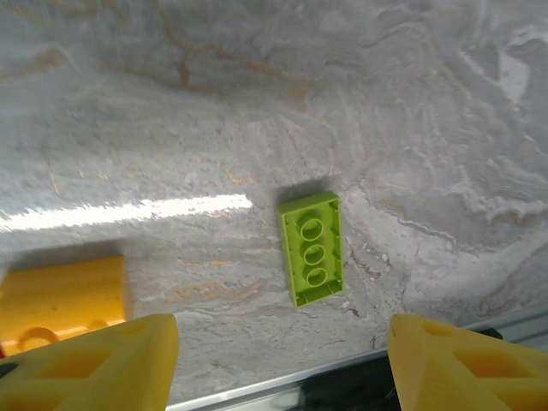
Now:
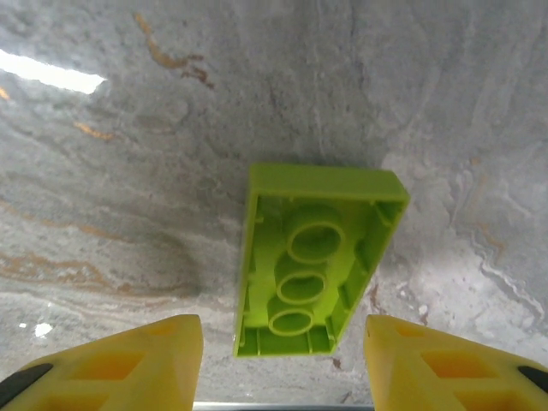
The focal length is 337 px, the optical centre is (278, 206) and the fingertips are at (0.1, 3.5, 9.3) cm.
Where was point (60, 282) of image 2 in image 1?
[201, 298]
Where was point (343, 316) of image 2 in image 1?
[339, 264]
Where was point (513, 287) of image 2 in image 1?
[424, 227]
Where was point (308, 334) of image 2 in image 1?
[328, 285]
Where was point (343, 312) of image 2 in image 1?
[338, 261]
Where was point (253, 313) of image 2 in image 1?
[297, 282]
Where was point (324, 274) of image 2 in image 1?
[321, 244]
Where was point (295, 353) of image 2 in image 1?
[325, 296]
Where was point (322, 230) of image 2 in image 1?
[313, 223]
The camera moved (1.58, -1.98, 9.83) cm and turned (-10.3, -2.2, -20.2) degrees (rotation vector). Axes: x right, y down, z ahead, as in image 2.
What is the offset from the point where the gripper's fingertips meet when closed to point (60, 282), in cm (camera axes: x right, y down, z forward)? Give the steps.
Same point in image 1: (201, 298)
Lens distortion: small
Corrected for the turn = (201, 298) rotated by (10.3, 2.2, 20.2) degrees = (200, 207)
Parallax in x = 200 − 60 = 140 px
Pixels from centre = 200 − 278 = -78 px
Depth = (focal length × move right − pixels from centre × move ahead) / parallax = (337 × 1.58 − (-78) × 9.83) / 140 = (532.46 − (-766.74)) / 140 = 1299.2 / 140 = 9.3 cm
Right of the camera = (x − centre x) × depth / focal length = (60 − 278) × 9.3 / 337 = -6.0 cm
Down from the camera = (y − centre y) × depth / focal length = (282 − 206) × 9.3 / 337 = 2.1 cm
From the fingertips = (right, down, depth) − fingertips = (-6.0, 2.1, 9.3) − (0.1, 3.5, 9.3) = (-6.1, -1.4, 0.0) cm
If I closed now, would that point be between the fingertips? no
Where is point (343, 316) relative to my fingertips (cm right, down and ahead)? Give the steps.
Same point in image 1: (339, 264)
Lens distortion: small
Corrected for the turn = (339, 264) rotated by (10.3, 2.2, 20.2) degrees = (338, 224)
Parallax in y = 224 − 316 = -92 px
Pixels from centre = 224 − 206 = 18 px
Depth = (focal length × move down − pixels from centre × move ahead) / parallax = (337 × (-1.98) − 18 × 9.83) / (-92) = (-667.26 − 176.94) / (-92) = -844.2 / (-92) = 9.2 cm
Right of the camera = (x − centre x) × depth / focal length = (343 − 278) × 9.2 / 337 = 1.8 cm
Down from the camera = (y − centre y) × depth / focal length = (316 − 206) × 9.2 / 337 = 3.0 cm
From the fingertips = (right, down, depth) − fingertips = (1.8, 3.0, 9.2) − (0.1, 3.5, 9.3) = (1.7, -0.5, -0.1) cm
If I closed now, would that point be between the fingertips? yes
